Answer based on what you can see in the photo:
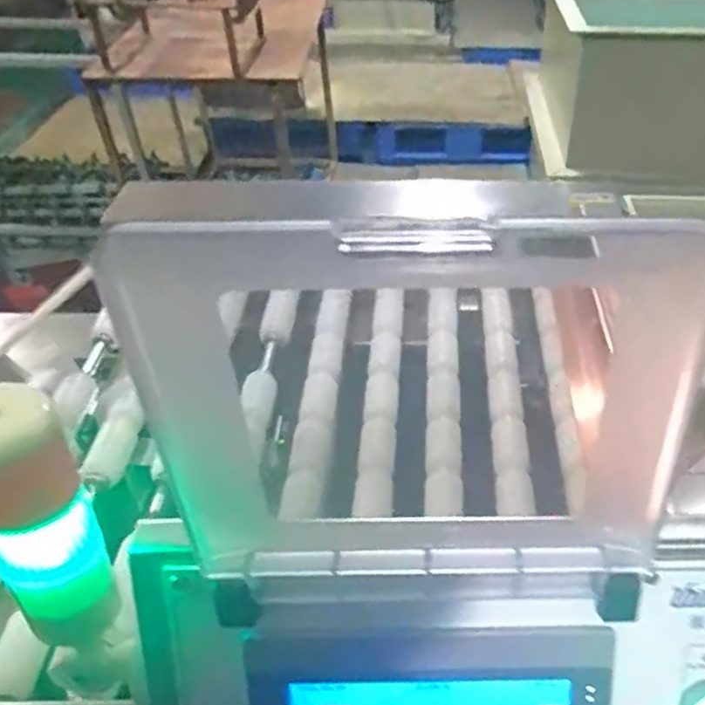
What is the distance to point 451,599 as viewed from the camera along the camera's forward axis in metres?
0.341

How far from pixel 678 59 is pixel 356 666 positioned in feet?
7.253

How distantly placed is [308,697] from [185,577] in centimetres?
9.4

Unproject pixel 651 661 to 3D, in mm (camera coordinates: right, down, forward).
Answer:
(163, 168, 334)

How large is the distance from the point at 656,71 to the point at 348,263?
2.203m

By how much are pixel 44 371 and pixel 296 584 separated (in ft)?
3.692

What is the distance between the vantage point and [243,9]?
2073 millimetres

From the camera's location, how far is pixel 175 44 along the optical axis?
2.601 meters

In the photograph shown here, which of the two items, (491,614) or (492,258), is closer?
(492,258)

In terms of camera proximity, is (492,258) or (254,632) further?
(254,632)

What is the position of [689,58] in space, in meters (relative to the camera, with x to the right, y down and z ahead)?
(1.000, -0.846, 2.042)

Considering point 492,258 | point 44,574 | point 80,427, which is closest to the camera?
point 492,258

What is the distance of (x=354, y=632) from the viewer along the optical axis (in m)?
0.350

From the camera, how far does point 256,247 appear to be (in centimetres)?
24.3

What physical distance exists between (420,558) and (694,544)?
0.497 feet

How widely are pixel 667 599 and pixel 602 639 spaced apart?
4.1 centimetres

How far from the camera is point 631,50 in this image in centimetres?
208.4

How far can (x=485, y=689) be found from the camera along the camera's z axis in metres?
0.348

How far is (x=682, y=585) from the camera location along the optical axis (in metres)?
0.331

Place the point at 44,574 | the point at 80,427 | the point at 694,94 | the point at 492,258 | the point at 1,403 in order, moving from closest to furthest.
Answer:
1. the point at 492,258
2. the point at 1,403
3. the point at 44,574
4. the point at 80,427
5. the point at 694,94

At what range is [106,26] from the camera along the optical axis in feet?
7.728

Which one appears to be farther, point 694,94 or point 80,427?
point 694,94

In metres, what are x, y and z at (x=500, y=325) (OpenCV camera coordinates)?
(0.212, -0.033, 0.956)
